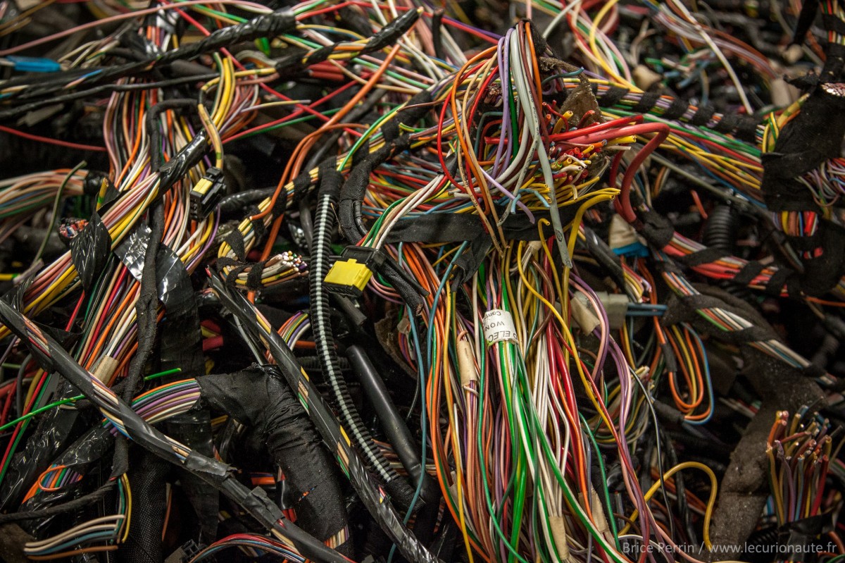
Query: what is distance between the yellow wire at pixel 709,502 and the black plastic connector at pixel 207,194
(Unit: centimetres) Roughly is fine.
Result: about 28 cm
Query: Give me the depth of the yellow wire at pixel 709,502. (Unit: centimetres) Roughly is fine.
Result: about 32 cm
